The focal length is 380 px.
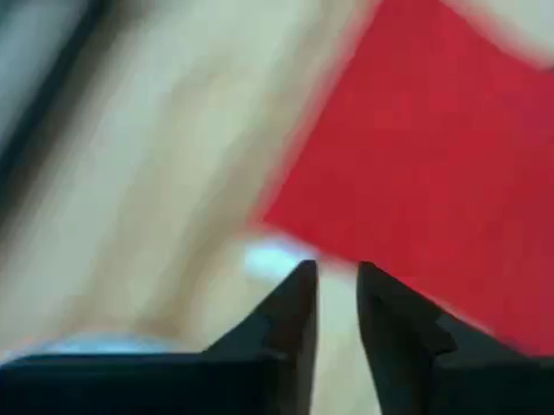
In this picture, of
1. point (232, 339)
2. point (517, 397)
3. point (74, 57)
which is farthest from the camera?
point (74, 57)

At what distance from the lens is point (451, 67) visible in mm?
273

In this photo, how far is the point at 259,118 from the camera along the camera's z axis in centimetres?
26.8

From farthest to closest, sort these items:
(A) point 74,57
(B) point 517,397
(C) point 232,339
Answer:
(A) point 74,57 > (C) point 232,339 > (B) point 517,397

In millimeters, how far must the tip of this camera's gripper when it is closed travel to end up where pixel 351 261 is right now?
172

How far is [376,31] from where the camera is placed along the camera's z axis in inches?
10.63

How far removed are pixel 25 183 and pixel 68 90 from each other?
69mm

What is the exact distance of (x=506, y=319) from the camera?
282 mm

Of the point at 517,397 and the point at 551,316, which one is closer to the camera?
the point at 517,397

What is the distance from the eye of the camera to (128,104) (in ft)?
0.863

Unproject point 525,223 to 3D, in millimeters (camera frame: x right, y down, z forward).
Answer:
(196, 12, 279)

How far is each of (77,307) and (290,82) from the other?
0.218 m

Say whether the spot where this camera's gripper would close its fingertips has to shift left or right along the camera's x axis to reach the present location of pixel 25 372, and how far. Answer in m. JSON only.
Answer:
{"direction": "left", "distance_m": 0.041}

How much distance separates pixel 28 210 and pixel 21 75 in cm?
8.9

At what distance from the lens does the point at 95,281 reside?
0.888 ft

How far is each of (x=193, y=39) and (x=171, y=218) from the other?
12.5 cm

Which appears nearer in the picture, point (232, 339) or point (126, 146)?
point (232, 339)

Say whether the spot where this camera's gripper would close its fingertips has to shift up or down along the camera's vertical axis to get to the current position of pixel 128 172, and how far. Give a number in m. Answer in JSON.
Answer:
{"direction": "up", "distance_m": 0.044}

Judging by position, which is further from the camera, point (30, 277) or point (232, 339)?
point (30, 277)

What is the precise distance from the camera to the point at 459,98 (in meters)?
0.274

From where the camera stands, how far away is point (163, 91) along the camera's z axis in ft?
0.867

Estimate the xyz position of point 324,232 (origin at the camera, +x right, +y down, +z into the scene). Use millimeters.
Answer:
(36, 18, 273)

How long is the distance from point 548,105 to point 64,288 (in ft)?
1.266

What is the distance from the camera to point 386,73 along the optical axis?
0.271m

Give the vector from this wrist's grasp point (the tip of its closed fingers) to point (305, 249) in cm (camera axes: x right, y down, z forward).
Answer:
(0.3, 1.1, 16.5)

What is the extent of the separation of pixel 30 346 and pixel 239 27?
26.4 centimetres

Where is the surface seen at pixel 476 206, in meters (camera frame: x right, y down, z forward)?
(0.154, 0.000, 0.278)
